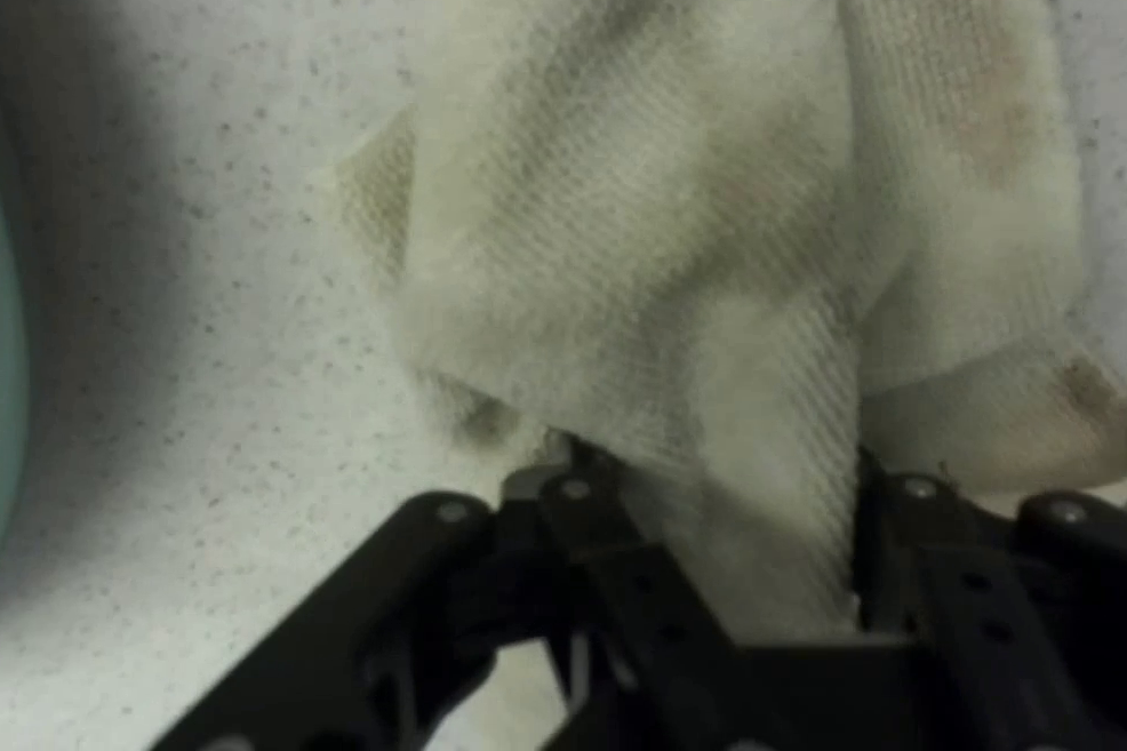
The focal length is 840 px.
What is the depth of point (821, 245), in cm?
13.5
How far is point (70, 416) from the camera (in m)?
0.177
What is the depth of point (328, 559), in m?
0.197
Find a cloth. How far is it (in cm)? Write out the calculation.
Position in the image: (706, 214)
Opposite edges: (402, 334), (1081, 182)
Apparent size = sqrt((1081 - 402)^2 + (334 - 182)^2) = 696 px
Actual size: about 12.1 cm
Distance from the camera = focal length * actual size / apparent size = 840 * 12.1 / 696 = 14.6 cm
